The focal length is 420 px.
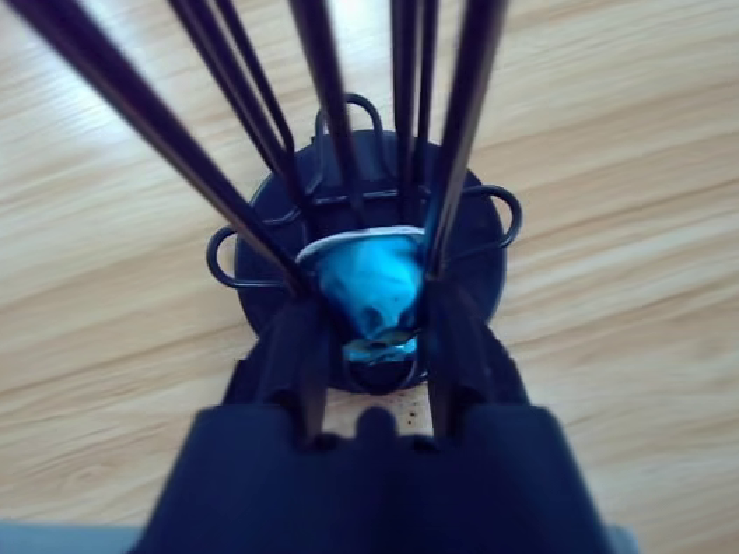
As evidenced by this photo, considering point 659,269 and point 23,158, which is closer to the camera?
point 659,269

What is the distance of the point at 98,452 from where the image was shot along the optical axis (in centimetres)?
16.7

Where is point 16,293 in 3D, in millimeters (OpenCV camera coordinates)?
(-159, 7, 189)

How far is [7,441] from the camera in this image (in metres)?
0.172

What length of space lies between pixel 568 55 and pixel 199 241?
0.607 ft

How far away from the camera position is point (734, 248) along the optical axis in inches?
6.47

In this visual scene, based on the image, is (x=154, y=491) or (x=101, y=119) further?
(x=101, y=119)

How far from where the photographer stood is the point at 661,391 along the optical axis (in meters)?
0.153

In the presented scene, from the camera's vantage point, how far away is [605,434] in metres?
0.151

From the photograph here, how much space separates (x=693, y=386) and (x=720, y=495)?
0.133 feet

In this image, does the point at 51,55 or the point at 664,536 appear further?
the point at 51,55

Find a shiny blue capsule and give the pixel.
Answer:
(368, 291)

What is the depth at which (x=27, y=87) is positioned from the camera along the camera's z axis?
21.7cm

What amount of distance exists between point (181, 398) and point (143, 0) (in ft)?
0.660

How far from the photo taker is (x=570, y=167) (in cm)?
17.9

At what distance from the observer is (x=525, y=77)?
192mm

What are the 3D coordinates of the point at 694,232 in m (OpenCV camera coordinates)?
(0.133, -0.018, 0.167)
